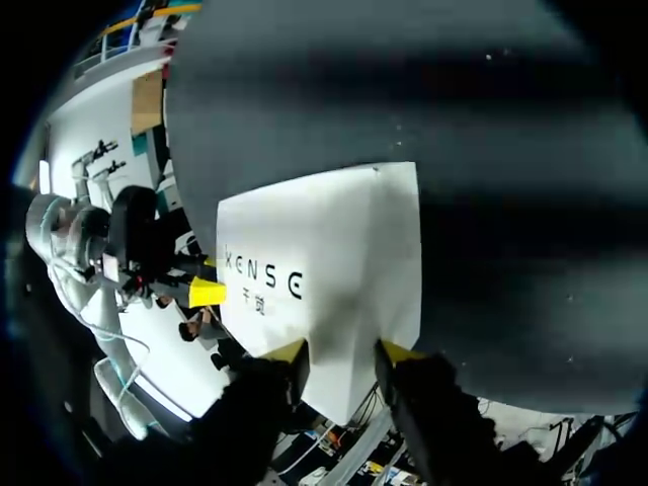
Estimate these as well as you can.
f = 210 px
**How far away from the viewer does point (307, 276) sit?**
108 mm.

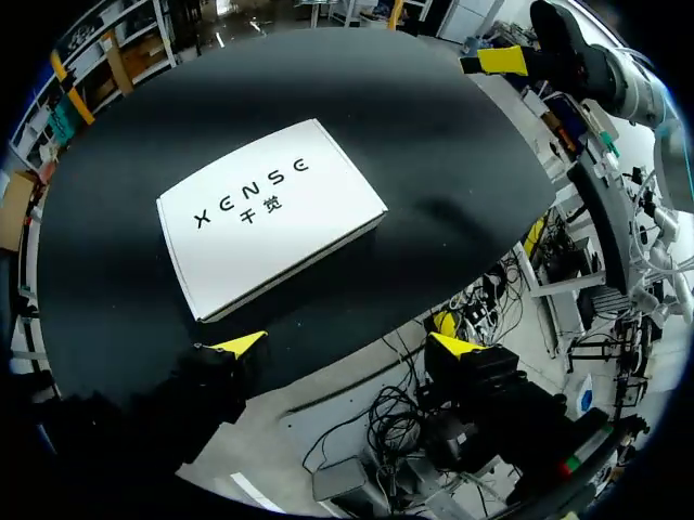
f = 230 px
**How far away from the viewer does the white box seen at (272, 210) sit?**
192 mm.

